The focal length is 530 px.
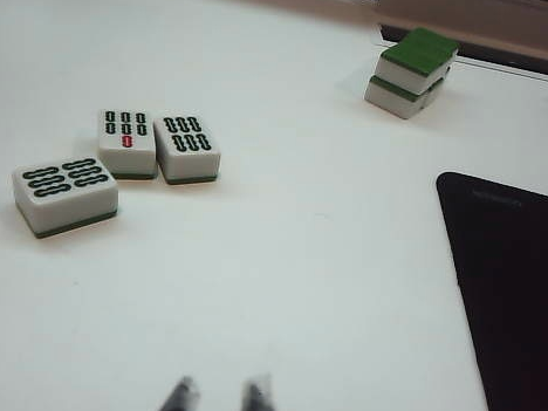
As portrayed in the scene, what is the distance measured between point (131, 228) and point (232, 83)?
0.20 metres

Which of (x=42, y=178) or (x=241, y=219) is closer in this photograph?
(x=42, y=178)

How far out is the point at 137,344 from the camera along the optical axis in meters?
0.24

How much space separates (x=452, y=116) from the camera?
48.8 cm

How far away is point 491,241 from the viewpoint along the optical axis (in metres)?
0.34

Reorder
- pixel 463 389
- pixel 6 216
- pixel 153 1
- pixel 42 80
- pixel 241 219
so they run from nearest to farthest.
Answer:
pixel 463 389 < pixel 6 216 < pixel 241 219 < pixel 42 80 < pixel 153 1

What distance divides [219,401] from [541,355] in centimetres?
17.0

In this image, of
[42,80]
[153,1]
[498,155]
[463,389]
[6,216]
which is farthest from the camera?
[153,1]

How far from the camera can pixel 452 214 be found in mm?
360

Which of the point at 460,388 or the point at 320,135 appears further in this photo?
the point at 320,135

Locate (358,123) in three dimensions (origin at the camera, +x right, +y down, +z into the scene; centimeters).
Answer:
(7.0, -6.8, 44.0)

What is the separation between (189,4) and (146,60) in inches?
6.06

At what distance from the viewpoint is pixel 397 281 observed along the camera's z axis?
0.990ft

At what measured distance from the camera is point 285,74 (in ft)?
1.59

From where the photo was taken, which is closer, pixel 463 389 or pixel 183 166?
pixel 463 389

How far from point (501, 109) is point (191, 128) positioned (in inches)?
13.11

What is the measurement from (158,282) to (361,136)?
22.3 centimetres

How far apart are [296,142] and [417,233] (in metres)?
0.11

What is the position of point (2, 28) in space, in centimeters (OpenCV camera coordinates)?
(-22.5, -14.7, 43.9)

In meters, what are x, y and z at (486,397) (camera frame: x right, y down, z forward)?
(0.099, 0.089, 0.251)

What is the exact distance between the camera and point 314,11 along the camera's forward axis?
2.086ft

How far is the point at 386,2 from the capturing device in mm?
653

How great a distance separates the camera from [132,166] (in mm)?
317
